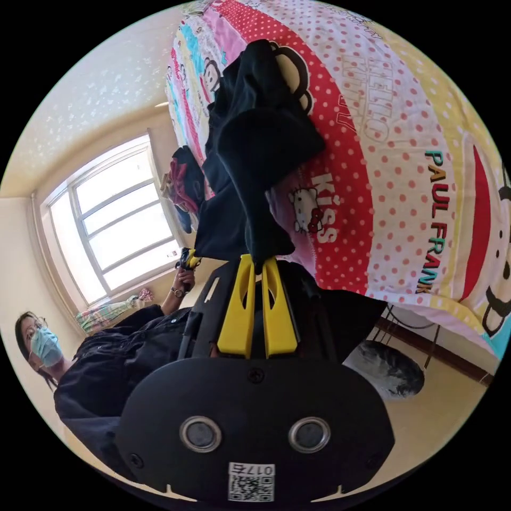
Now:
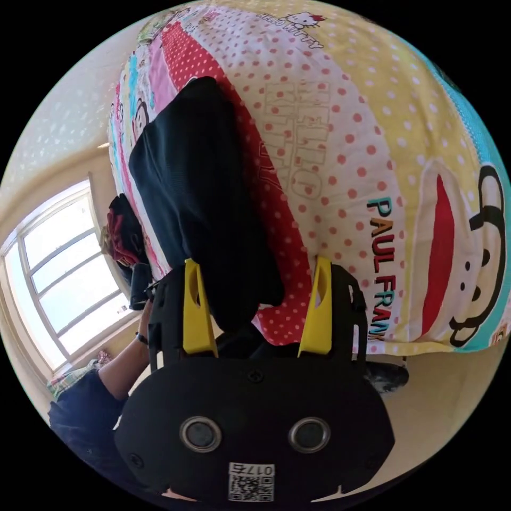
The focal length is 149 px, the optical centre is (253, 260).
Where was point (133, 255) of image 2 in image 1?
[193, 202]
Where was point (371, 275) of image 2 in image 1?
[429, 219]
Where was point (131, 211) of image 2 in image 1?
[194, 161]
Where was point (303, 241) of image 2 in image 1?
[369, 179]
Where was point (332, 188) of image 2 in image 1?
[397, 136]
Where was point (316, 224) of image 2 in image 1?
[383, 164]
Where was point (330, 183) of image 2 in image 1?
[396, 132]
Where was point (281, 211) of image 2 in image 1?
[353, 149]
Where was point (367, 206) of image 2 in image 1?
[425, 154]
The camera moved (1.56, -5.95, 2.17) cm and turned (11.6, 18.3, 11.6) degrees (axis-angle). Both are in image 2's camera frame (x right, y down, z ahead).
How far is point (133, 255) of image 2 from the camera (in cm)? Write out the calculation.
Same point in image 1: (193, 202)
Lens distortion: too large to triangulate
Estimated depth ≈ 64.3 cm
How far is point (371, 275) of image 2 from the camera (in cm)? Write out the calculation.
Same point in image 1: (429, 219)
Lens distortion: too large to triangulate
Estimated depth ≈ 10.8 cm
